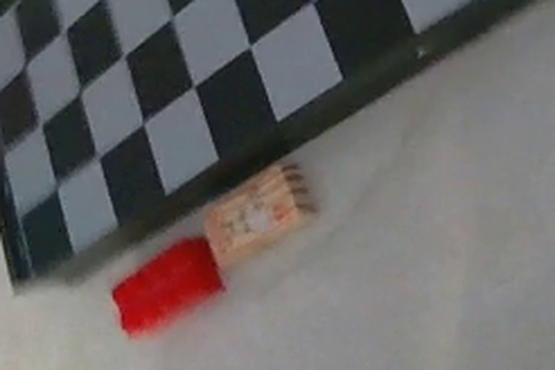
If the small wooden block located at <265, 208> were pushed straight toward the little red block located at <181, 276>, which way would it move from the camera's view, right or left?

Left

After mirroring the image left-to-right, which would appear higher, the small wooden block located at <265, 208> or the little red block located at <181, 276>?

The small wooden block

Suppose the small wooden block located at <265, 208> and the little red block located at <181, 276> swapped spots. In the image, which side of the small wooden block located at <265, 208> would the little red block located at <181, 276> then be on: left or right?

Right

